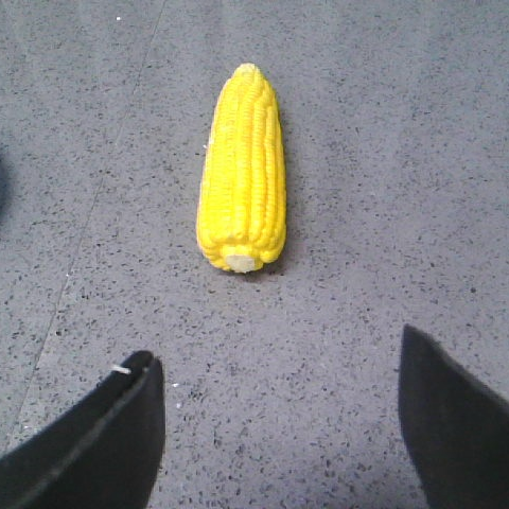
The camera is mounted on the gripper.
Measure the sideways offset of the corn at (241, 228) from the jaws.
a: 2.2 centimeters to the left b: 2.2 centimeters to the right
a
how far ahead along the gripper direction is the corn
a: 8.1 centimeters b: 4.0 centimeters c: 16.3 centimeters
c
